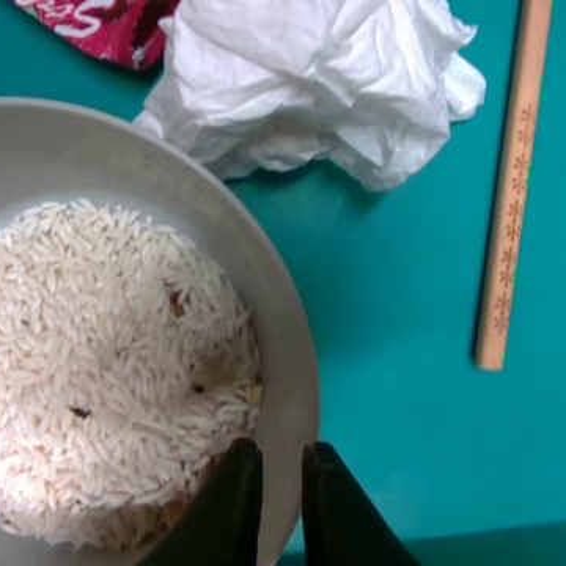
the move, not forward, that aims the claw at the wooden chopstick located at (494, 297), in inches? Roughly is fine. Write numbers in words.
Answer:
Two inches right and zero inches up
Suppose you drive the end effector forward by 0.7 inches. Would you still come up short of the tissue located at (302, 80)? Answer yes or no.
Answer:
Yes
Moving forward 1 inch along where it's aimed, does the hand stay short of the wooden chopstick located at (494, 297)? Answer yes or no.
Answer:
Yes
